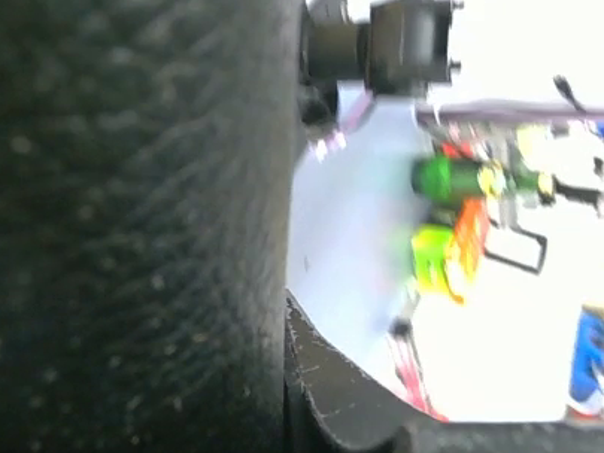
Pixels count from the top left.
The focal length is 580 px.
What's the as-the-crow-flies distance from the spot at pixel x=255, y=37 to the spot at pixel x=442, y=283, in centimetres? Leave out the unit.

91.6

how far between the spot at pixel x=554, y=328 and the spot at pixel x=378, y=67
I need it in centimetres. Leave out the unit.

237.1

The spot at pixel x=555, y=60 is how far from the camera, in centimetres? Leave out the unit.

76.3

